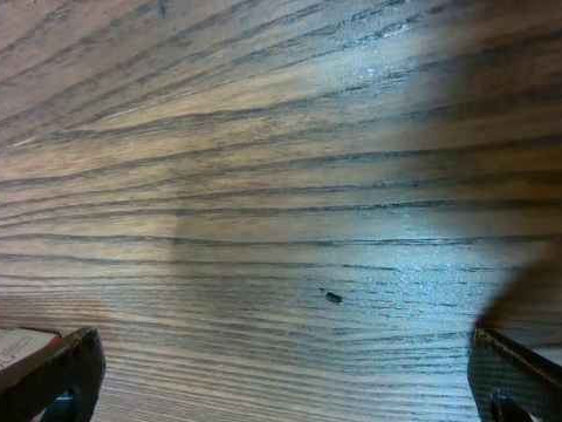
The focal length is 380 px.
How far would my fingertips travel in a straight line to get to the white ice-cream block at (24, 341)?
5.6 inches

